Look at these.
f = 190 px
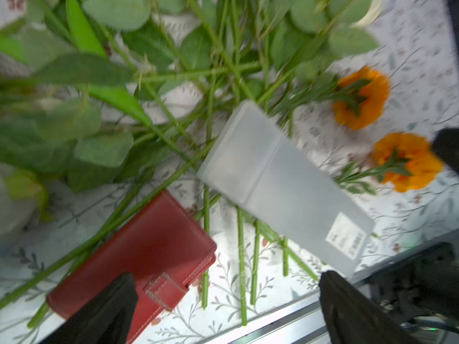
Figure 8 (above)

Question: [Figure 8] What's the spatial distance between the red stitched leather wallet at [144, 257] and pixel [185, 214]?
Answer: 0.043 meters

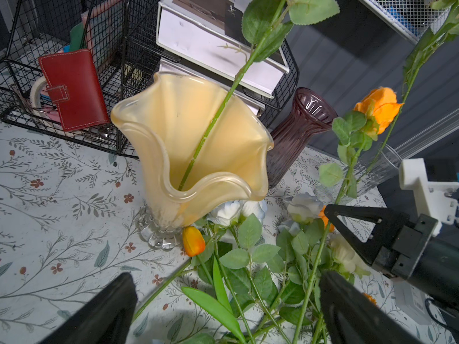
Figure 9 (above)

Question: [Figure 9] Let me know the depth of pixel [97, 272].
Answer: 0.264 meters

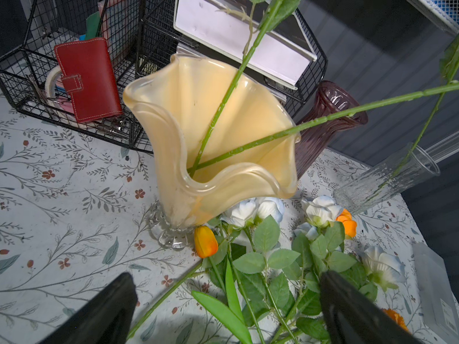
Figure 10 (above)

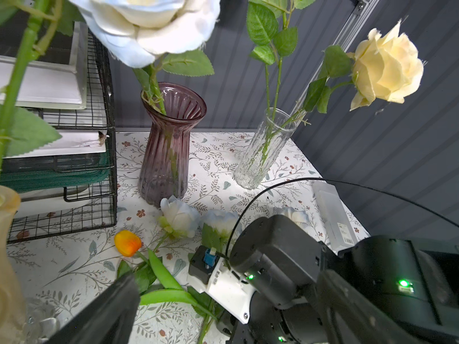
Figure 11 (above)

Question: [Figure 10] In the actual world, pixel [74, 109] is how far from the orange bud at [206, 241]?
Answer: 0.276 meters

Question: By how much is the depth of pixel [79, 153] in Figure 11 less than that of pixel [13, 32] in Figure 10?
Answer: 0.157 meters

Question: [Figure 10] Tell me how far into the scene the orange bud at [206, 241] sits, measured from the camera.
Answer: 0.288 meters

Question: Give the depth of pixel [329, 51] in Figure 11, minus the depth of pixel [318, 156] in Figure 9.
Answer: -0.441 meters

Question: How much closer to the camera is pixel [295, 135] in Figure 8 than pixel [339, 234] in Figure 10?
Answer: 0.119 meters

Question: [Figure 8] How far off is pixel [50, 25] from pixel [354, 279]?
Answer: 0.413 meters

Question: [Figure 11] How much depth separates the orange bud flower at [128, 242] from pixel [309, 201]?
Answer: 0.268 meters

